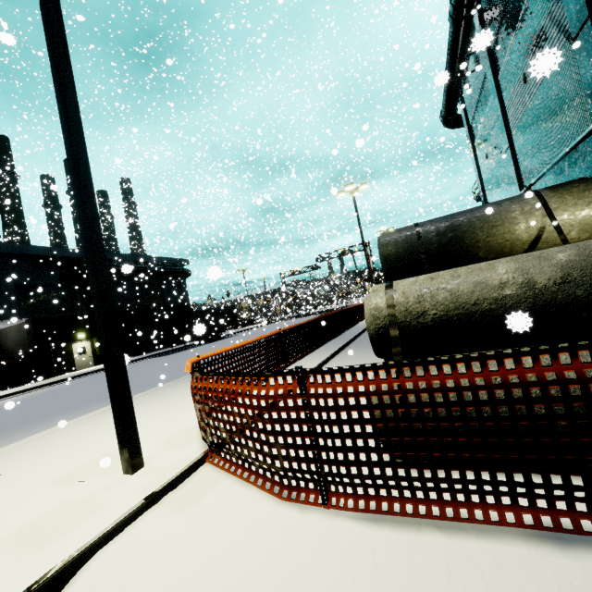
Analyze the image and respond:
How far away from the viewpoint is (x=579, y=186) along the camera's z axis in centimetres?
768

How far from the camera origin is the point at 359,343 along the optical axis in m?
10.9

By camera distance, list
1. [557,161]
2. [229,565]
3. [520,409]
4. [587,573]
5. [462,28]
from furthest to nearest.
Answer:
[462,28], [557,161], [520,409], [229,565], [587,573]

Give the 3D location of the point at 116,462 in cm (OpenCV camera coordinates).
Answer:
(-253, 233, 416)

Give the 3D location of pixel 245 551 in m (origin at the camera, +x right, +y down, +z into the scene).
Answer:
(-0.39, 1.98, 2.30)

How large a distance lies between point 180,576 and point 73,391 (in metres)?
16.4

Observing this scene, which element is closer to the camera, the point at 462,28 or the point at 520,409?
the point at 520,409

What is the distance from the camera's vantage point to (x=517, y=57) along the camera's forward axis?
12.4m

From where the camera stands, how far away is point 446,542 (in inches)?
79.5

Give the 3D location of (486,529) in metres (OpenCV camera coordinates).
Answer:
(1.32, 1.62, 2.05)

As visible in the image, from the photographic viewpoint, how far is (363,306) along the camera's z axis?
1938cm

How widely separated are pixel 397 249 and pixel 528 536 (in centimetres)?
815

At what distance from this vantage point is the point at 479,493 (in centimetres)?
214

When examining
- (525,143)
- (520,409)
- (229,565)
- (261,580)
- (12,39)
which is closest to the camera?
(261,580)

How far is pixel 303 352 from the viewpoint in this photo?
962cm

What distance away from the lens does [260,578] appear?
2039 millimetres

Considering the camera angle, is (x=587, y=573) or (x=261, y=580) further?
(x=261, y=580)

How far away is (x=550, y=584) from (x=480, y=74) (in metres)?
23.6

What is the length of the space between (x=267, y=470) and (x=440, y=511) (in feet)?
5.25

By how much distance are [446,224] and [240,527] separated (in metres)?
9.07

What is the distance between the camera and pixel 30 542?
8.91 feet

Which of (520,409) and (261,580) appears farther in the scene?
(520,409)

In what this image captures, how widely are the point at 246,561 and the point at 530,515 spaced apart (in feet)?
6.83
